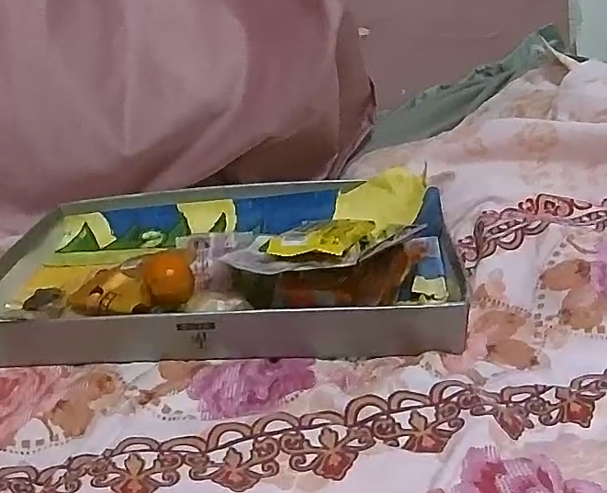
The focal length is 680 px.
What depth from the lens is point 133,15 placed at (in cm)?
73.3

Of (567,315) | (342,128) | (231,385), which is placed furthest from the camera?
(342,128)

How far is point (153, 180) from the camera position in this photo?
2.658 ft

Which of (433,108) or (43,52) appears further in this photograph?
(433,108)

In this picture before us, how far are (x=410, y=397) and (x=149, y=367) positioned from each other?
0.167 m

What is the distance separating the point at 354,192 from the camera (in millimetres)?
629

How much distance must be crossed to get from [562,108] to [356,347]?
40.0 cm

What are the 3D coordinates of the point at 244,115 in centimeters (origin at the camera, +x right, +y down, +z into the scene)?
(-6.3, -15.0, 76.7)

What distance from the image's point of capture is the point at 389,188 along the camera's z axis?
61.6 cm

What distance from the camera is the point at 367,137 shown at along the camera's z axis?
33.51 inches

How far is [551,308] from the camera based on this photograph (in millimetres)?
439

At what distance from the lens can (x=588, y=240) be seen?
464 millimetres

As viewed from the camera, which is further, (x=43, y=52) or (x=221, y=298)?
(x=43, y=52)

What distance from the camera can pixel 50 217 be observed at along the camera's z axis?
0.629m

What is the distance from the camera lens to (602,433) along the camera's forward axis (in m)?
0.331

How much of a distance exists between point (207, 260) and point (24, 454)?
0.657ft

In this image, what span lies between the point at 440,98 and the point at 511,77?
102 mm

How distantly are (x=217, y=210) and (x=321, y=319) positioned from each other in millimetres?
266

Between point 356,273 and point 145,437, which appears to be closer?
point 145,437

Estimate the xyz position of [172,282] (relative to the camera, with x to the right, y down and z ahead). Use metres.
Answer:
(-0.082, 0.022, 0.427)

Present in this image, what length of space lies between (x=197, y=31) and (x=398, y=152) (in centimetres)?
25.9

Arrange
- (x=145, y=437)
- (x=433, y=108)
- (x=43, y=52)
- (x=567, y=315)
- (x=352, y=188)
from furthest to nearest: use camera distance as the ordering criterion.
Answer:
(x=433, y=108), (x=43, y=52), (x=352, y=188), (x=567, y=315), (x=145, y=437)

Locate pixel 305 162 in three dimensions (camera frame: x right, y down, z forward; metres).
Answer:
(0.003, -0.101, 0.815)
